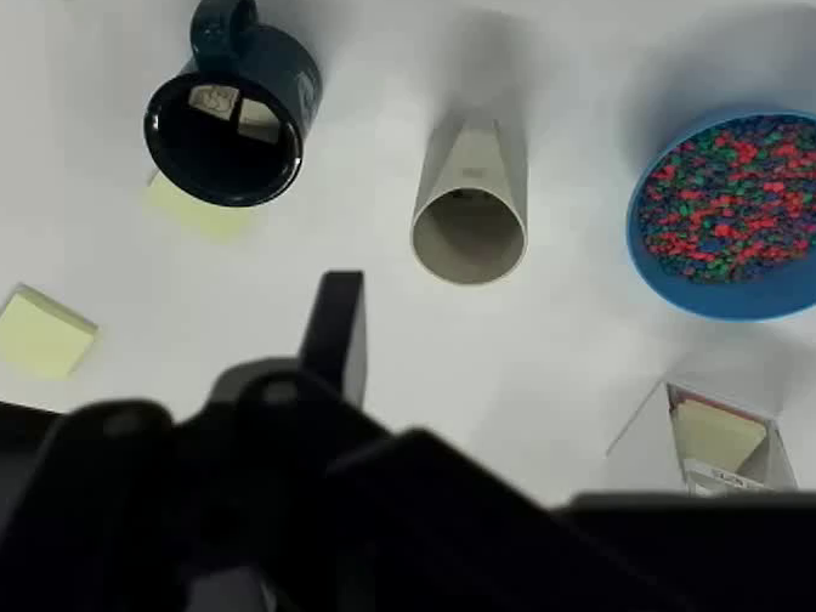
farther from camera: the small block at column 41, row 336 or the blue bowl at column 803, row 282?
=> The small block is the more distant one.
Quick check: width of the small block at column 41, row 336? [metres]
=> That'd be about 0.082 metres.
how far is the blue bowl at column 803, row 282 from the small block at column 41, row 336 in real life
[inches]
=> roughly 25.8 inches
